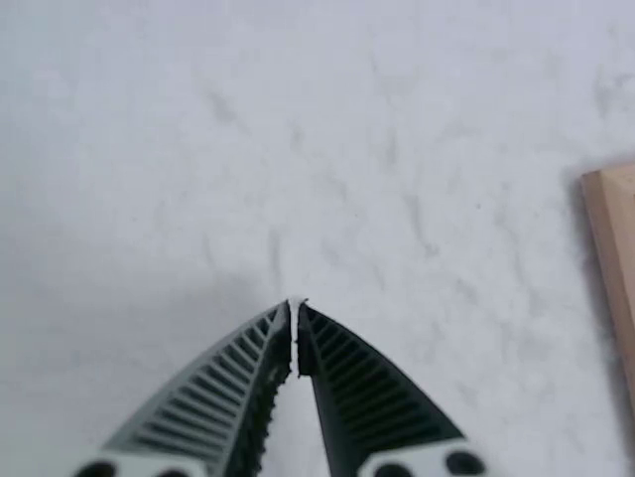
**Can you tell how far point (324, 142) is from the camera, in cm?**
13.6 centimetres

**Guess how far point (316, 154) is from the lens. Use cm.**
13.6 centimetres

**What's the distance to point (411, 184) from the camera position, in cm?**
13.8 centimetres

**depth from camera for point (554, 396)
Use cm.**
14.0 centimetres

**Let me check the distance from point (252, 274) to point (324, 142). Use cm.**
4.5 centimetres

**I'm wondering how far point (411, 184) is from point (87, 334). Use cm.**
10.6 centimetres

